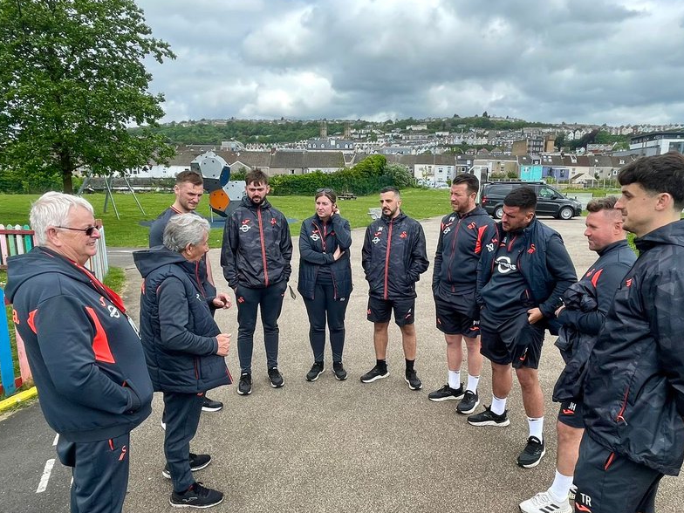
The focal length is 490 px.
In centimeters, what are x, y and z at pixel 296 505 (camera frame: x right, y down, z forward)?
(-30, 165, 317)

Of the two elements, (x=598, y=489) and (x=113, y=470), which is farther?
(x=113, y=470)

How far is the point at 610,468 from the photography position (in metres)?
1.85

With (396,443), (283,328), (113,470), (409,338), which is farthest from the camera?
(283,328)

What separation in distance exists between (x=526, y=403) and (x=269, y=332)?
2690 mm

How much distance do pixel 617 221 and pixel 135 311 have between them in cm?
737

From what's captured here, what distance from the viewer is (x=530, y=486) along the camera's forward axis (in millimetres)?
3283

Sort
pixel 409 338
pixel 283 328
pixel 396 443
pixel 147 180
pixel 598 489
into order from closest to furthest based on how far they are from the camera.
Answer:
pixel 598 489, pixel 396 443, pixel 409 338, pixel 283 328, pixel 147 180

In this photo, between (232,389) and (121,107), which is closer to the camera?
(232,389)

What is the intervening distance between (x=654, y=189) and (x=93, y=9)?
74.7ft

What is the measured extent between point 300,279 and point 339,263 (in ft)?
1.62

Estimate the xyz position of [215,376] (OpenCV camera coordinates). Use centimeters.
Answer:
(-79, 76, 308)

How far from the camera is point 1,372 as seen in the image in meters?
4.77

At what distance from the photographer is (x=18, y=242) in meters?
10.7

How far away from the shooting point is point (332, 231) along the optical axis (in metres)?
5.11

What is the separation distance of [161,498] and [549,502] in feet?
8.35

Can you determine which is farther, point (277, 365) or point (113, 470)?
point (277, 365)

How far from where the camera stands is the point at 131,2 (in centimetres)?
2124

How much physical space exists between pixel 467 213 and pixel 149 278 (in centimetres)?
278

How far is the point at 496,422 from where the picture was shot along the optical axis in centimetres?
416

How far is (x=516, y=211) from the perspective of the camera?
3.51 metres

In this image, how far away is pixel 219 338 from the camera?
9.80 ft

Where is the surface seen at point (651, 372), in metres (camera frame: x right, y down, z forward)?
(1.16, 0.44, 1.77)
